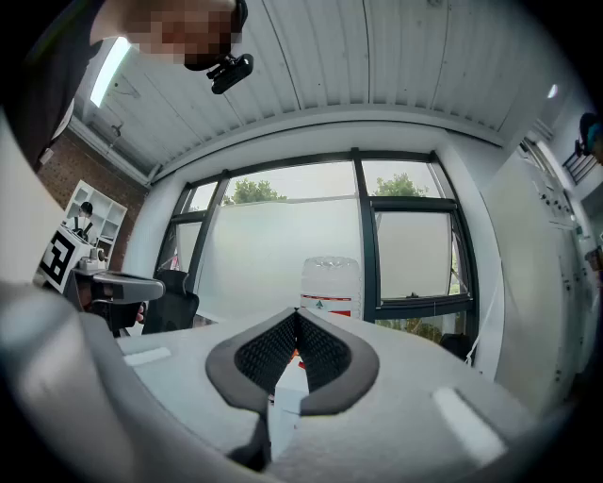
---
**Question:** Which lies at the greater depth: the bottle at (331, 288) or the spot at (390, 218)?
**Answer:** spot at (390, 218)

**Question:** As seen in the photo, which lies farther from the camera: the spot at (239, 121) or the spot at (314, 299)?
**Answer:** spot at (239, 121)

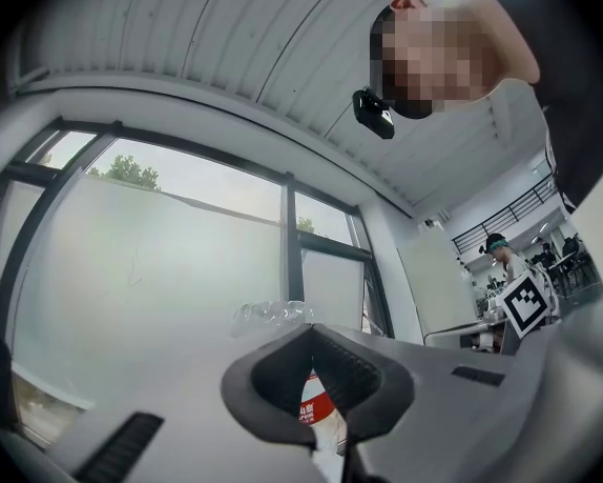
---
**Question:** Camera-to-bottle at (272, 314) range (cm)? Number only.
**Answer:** 31.0

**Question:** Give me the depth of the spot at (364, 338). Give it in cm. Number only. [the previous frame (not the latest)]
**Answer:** 6.4

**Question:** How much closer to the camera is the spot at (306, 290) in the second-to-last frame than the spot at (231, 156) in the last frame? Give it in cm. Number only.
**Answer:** 68.7

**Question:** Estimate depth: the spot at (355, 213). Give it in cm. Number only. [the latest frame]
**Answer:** 181.7

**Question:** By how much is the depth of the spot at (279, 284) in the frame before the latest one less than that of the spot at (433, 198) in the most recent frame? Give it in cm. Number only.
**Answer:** 84.3

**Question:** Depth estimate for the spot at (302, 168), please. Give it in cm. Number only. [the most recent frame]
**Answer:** 139.7

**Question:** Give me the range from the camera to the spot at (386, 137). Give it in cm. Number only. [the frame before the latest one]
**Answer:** 110.0

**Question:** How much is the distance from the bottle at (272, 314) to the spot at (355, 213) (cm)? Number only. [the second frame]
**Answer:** 173.2

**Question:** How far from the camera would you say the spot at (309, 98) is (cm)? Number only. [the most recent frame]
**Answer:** 110.0

